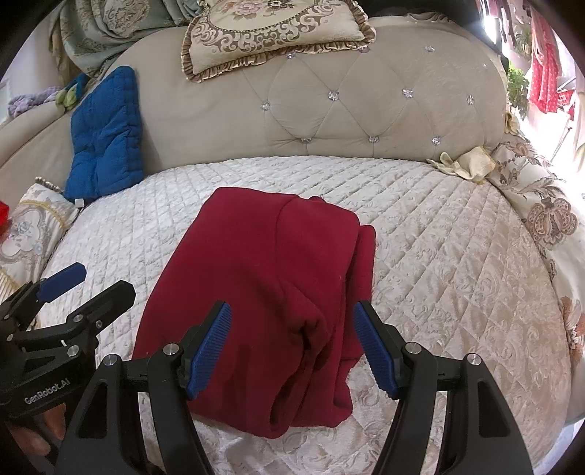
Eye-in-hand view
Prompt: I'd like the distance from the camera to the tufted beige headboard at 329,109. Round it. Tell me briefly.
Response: 41 cm.

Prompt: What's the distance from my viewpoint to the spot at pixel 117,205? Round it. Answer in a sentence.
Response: It's 47 cm away.

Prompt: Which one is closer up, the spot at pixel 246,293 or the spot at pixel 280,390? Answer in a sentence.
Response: That would be the spot at pixel 280,390.

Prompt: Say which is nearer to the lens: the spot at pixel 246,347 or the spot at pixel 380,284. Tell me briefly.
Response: The spot at pixel 246,347, I think.

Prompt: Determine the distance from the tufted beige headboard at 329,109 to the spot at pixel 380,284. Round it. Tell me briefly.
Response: roughly 38 cm

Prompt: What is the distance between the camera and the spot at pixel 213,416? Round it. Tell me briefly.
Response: Looks like 11 cm.

